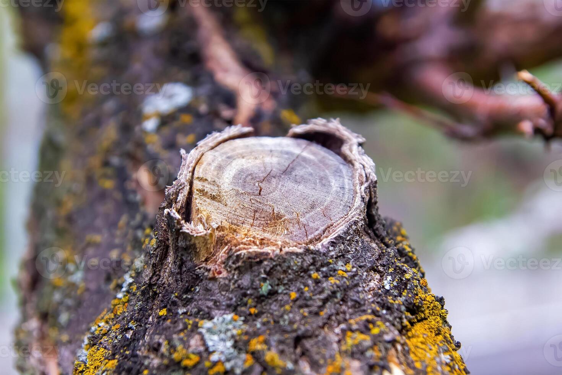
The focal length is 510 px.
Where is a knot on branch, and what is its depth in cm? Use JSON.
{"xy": [271, 191], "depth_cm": 10.1}
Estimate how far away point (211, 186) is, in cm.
10.0
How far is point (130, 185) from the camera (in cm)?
14.2
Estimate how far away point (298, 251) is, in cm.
9.2
